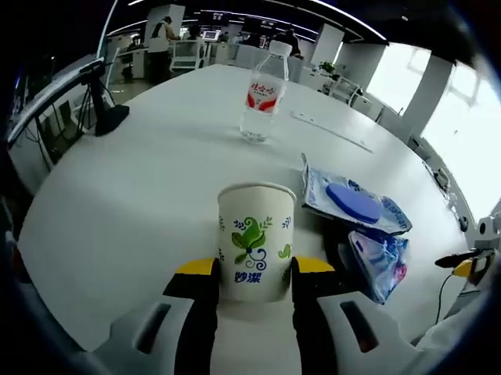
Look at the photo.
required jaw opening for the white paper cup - 2.0 in
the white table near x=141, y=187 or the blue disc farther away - The blue disc
